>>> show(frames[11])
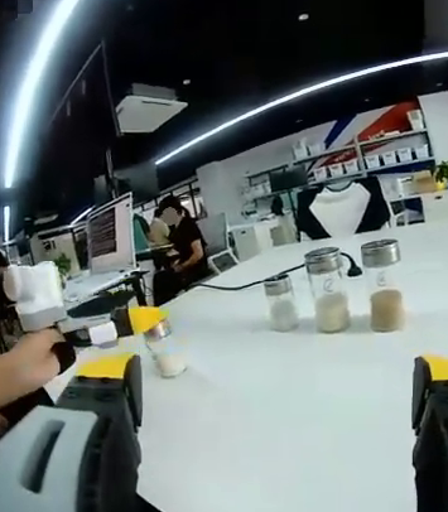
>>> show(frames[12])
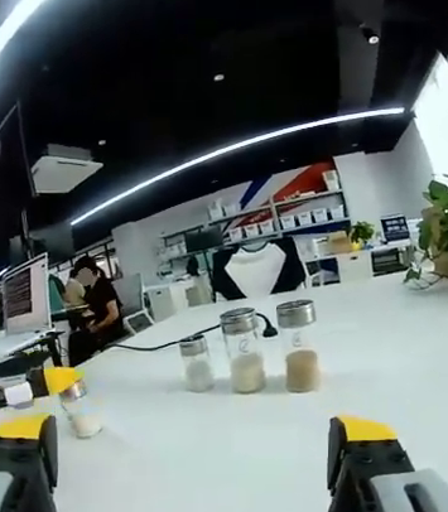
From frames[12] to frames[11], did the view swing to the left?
Yes
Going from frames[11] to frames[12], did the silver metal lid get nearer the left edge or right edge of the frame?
Left edge
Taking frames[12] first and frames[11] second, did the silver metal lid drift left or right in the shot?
Right
